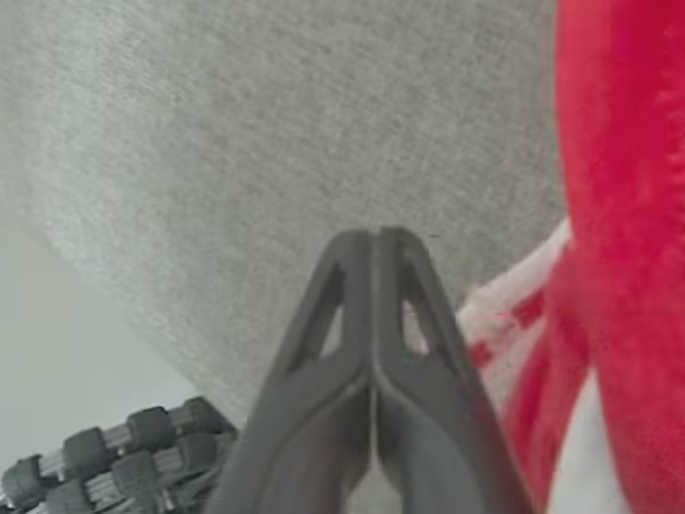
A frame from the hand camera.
The distance between the lens and the spot at (230, 340) is 0.151 m.
From the viewpoint of this photo, the spot at (54, 191) is 0.188 m away.
Of the spot at (438, 33) and the spot at (165, 26), the camera is closer to the spot at (438, 33).
